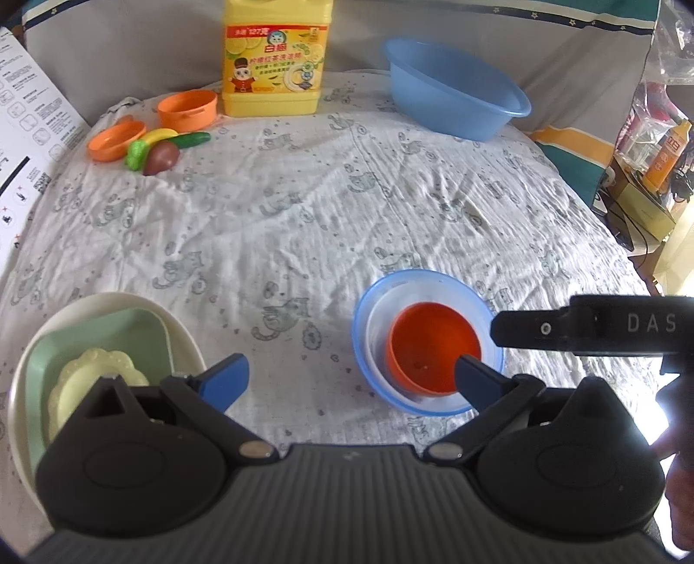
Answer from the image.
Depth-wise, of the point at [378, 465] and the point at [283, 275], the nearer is the point at [378, 465].
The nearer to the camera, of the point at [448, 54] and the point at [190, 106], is the point at [190, 106].
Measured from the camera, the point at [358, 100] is 498 millimetres away.
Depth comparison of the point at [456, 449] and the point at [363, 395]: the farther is the point at [363, 395].
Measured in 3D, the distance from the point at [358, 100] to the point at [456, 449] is 557 millimetres.
